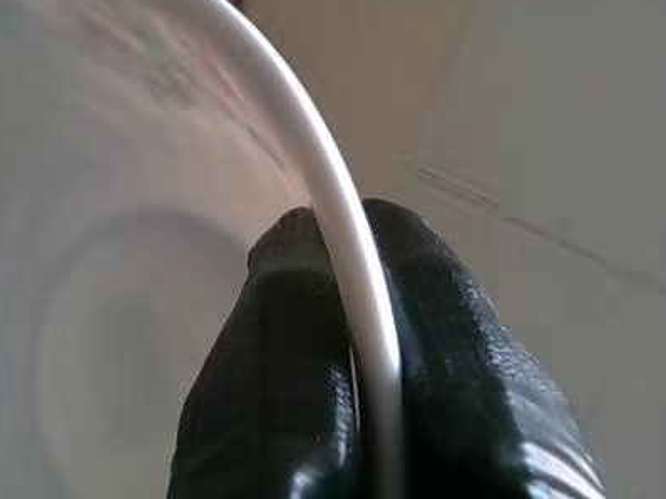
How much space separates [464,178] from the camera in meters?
0.478

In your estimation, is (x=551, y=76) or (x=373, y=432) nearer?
(x=373, y=432)

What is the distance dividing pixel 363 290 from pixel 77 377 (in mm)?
99

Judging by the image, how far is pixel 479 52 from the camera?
1.602ft

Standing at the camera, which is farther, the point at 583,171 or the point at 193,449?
the point at 583,171

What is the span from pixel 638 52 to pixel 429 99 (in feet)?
0.526

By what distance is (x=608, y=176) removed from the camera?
1.308 feet

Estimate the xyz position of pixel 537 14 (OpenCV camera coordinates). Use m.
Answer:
(0.138, -0.159, 0.454)

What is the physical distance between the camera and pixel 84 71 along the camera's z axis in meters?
0.113

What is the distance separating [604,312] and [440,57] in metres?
0.232

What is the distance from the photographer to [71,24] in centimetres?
10.4

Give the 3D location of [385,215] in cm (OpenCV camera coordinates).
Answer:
(0.6, -0.4, 7.7)

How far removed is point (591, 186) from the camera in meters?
0.406

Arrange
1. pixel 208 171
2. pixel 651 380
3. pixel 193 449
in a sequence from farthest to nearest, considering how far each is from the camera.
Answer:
pixel 651 380 → pixel 208 171 → pixel 193 449

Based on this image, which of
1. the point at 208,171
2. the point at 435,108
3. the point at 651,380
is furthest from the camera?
the point at 435,108

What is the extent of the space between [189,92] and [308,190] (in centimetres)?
4.4

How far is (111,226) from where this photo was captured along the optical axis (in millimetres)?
135

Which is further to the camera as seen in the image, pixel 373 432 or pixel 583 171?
pixel 583 171

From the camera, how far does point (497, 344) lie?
6.3cm

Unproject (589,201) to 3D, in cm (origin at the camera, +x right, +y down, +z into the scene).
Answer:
(15.0, -2.9, 40.6)

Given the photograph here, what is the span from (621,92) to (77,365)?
1.180 feet

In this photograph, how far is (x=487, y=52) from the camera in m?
0.481

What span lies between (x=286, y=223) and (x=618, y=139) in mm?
369
